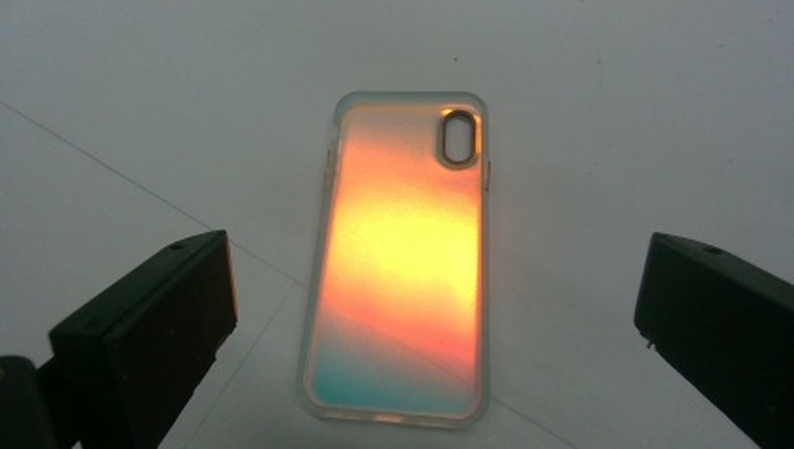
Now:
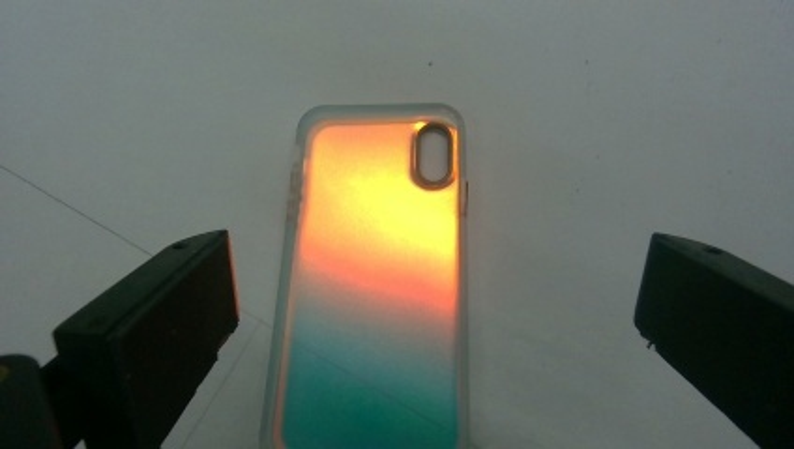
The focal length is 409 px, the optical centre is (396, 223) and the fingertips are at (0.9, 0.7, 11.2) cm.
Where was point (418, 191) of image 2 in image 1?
[444, 170]
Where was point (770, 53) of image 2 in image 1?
[769, 58]
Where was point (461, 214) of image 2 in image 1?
[484, 189]
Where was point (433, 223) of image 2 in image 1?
[458, 198]
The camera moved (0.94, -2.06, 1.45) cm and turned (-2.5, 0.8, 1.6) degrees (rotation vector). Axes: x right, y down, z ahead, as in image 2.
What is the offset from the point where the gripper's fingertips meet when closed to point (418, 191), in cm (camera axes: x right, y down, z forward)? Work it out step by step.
Same point in image 1: (444, 170)
Lens distortion: small
With the camera's turn undone = (444, 170) rotated by (2.5, -0.8, -1.6) degrees = (437, 151)
Shift in y = 151 − 191 = -40 px
Pixels from centre = 151 − 223 = -72 px
Depth = (focal length × move down − pixels from centre × move ahead) / shift = (409 × (-2.06) − (-72) × 1.45) / (-40) = (-842.54 − (-104.4)) / (-40) = -738.14 / (-40) = 18.5 cm
Right of the camera = (x − centre x) × depth / focal length = (418 − 396) × 18.5 / 409 = 1.0 cm
Down from the camera = (y − centre y) × depth / focal length = (191 − 223) × 18.5 / 409 = -1.4 cm
From the fingertips = (right, down, depth) − fingertips = (1.0, -1.4, 18.5) − (0.9, 0.7, 11.2) = (0.1, -2.1, 7.3) cm
Between the fingers? no
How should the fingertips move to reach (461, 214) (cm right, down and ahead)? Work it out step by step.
Same point in image 1: (484, 189)
Lens distortion: small
With the camera's turn undone = (484, 189) rotated by (2.5, -0.8, -1.6) degrees = (477, 169)
Shift in y = 169 − 214 = -45 px
Pixels from centre = 169 − 223 = -54 px
Depth = (focal length × move down − pixels from centre × move ahead) / shift = (409 × (-2.06) − (-54) × 1.45) / (-45) = (-842.54 − (-78.3)) / (-45) = -764.24 / (-45) = 17.0 cm
Right of the camera = (x − centre x) × depth / focal length = (461 − 396) × 17.0 / 409 = 2.7 cm
Down from the camera = (y − centre y) × depth / focal length = (214 − 223) × 17.0 / 409 = -0.4 cm
From the fingertips = (right, down, depth) − fingertips = (2.7, -0.4, 17.0) − (0.9, 0.7, 11.2) = (1.8, -1.1, 5.8) cm
Between the fingers? no
